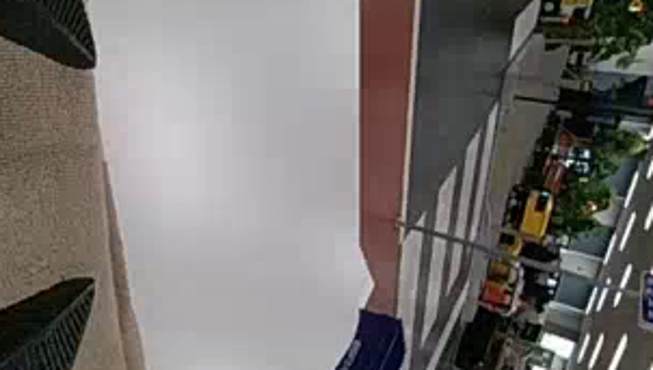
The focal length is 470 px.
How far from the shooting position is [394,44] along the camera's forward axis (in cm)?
293.9

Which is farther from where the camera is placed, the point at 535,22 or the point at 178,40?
the point at 535,22

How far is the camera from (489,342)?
893.5 centimetres

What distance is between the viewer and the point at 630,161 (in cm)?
951.4

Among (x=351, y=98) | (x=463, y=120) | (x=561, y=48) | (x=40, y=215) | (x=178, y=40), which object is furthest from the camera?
(x=561, y=48)

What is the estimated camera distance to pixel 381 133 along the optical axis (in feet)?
10.182

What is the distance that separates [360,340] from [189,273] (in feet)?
6.554

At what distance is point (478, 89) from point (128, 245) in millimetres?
5266

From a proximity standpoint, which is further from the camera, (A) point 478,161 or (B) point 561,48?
(B) point 561,48

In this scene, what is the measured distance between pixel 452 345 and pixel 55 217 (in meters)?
8.329

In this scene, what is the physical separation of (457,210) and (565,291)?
16.682ft

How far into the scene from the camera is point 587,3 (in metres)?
7.628

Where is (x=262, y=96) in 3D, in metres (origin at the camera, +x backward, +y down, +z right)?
(-0.380, -0.073, -0.053)

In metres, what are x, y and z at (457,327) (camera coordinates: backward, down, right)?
(-7.866, 2.300, 2.078)

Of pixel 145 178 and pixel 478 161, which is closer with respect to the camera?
pixel 145 178

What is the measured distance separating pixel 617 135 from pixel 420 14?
8155mm

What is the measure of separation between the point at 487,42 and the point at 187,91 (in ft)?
16.990

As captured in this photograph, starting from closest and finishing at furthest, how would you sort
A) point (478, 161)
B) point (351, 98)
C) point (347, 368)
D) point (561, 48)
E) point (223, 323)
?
point (223, 323) → point (351, 98) → point (347, 368) → point (478, 161) → point (561, 48)

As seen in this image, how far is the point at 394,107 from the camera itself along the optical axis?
3.182 m

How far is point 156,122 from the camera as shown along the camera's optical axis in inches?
11.28

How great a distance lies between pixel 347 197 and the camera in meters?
0.587

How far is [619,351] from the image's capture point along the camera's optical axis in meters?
7.478

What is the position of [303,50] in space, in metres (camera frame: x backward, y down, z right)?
(-0.418, -0.121, -0.021)
